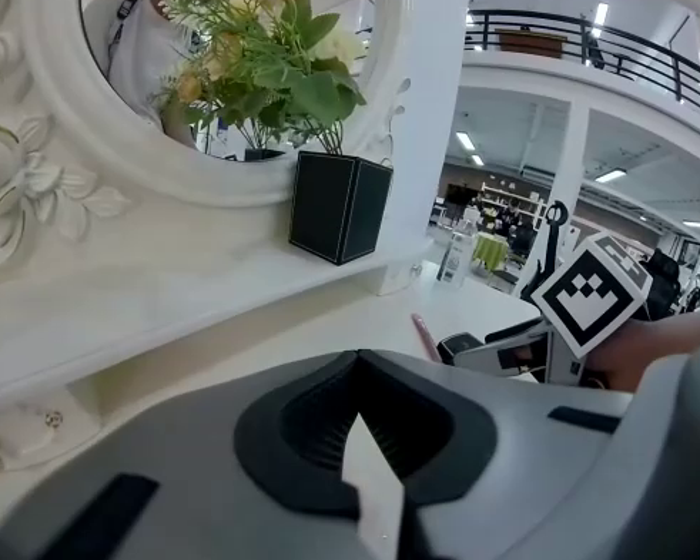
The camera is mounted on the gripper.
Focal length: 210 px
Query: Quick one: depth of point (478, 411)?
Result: about 6.0 centimetres
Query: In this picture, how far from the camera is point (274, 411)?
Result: about 6.4 centimetres
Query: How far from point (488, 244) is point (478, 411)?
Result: about 412.7 centimetres
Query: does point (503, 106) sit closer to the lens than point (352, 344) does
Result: no
